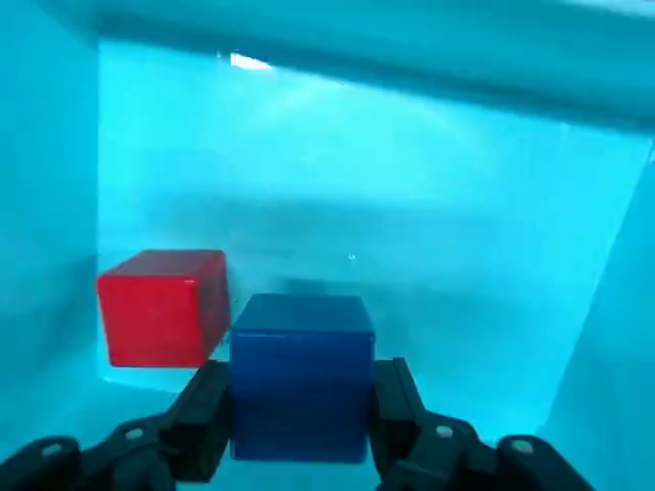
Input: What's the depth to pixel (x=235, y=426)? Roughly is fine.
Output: approximately 0.12 m
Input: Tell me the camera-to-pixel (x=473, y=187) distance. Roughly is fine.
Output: approximately 0.22 m
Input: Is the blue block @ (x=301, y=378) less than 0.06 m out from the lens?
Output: no
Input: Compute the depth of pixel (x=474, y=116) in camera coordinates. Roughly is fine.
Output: approximately 0.21 m
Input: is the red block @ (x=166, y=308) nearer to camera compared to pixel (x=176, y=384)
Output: yes
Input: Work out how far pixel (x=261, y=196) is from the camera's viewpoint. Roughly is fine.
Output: approximately 0.22 m
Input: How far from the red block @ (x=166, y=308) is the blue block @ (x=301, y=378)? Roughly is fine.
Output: approximately 0.10 m
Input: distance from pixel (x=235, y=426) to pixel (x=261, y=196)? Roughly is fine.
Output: approximately 0.13 m
